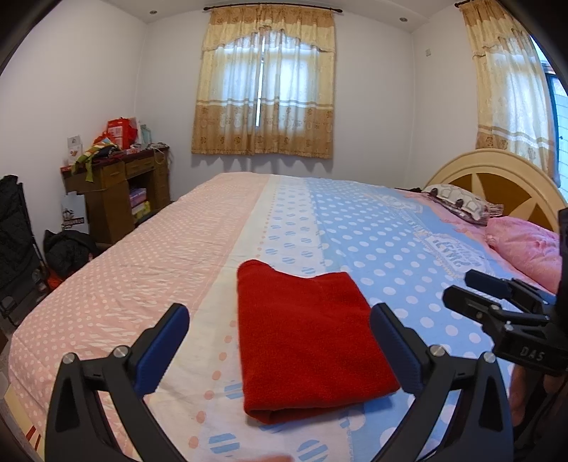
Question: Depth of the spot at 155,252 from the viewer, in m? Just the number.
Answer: 0.46

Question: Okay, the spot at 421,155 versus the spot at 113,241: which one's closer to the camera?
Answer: spot at 113,241

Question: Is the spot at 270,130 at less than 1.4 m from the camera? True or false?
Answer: False

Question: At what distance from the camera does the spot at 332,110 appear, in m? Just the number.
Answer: 1.92

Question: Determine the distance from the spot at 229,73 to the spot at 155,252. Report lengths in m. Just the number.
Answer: 2.26

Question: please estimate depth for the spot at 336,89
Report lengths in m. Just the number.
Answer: 1.84

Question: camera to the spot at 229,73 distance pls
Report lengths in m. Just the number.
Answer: 1.76

